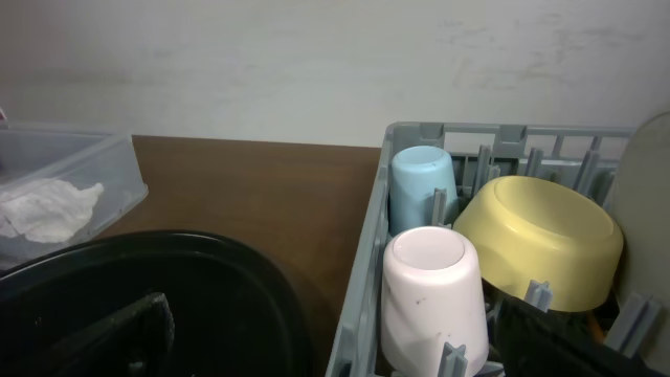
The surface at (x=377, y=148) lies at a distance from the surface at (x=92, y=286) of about 0.47 metres.
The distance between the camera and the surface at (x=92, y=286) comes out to 0.35 metres.
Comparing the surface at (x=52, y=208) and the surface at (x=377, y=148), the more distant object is the surface at (x=377, y=148).
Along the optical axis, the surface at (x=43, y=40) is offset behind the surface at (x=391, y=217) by 0.35 metres.
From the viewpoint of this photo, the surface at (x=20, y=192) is 0.34 metres away.
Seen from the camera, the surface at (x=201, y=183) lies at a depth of 0.54 metres.
